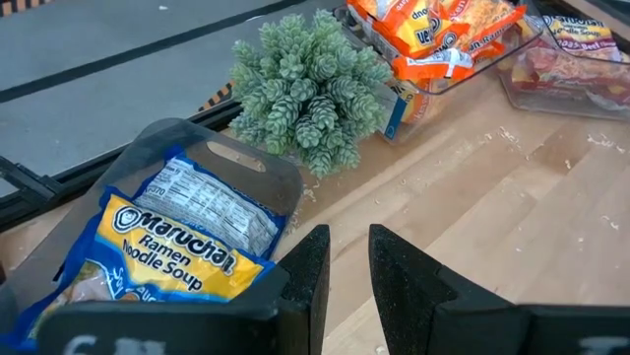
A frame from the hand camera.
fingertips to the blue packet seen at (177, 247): 6in
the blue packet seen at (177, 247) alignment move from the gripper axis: 4in left, then 3in down
